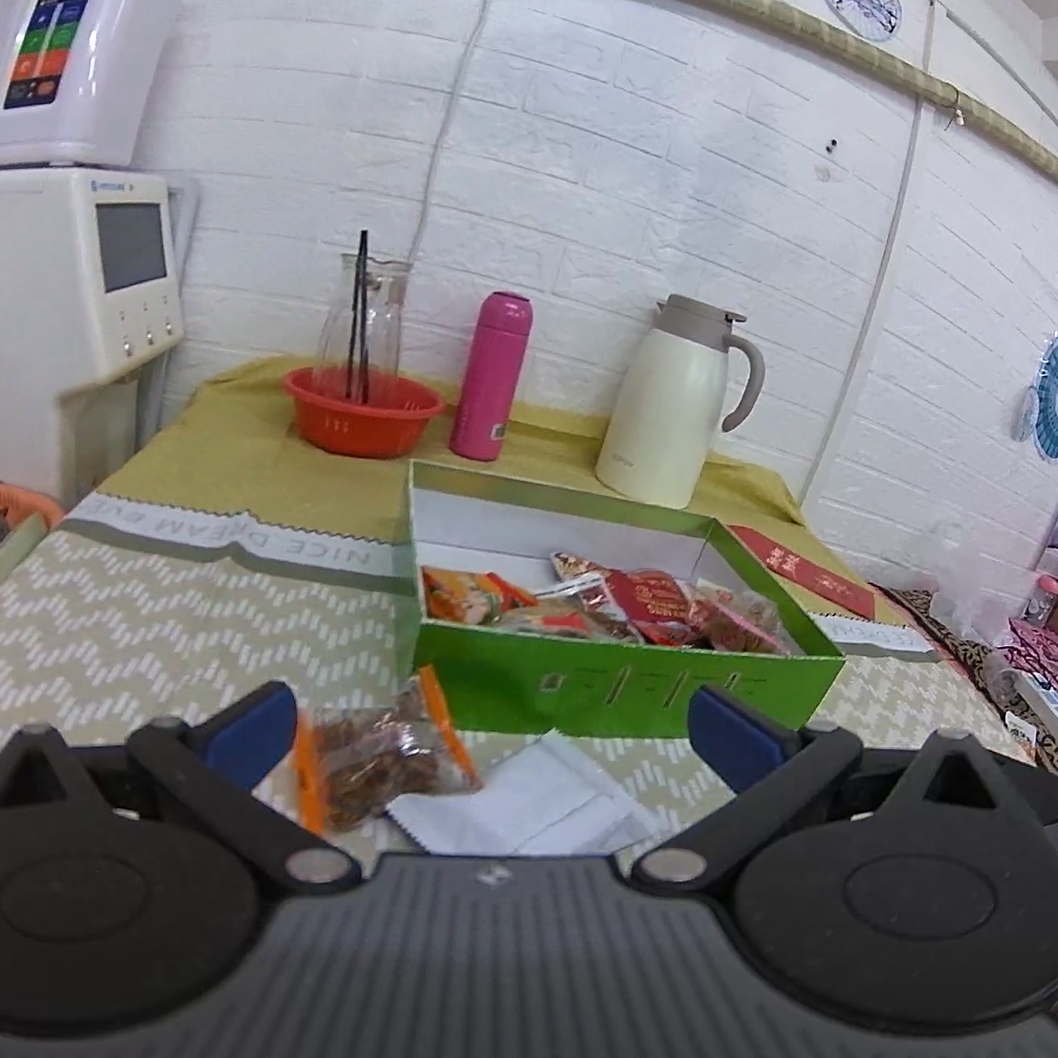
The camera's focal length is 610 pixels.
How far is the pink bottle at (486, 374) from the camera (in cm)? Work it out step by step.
Actual span: about 6.2 cm
Edges: (466, 369), (517, 382)
Apparent span = sqrt((517 - 466)^2 + (382 - 369)^2) = 53 px
Distance = focal length * actual span / apparent span = 610 * 6.2 / 53 = 71.4 cm
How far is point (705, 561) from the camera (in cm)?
53.3
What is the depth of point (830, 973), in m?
0.04
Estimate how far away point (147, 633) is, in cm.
30.9
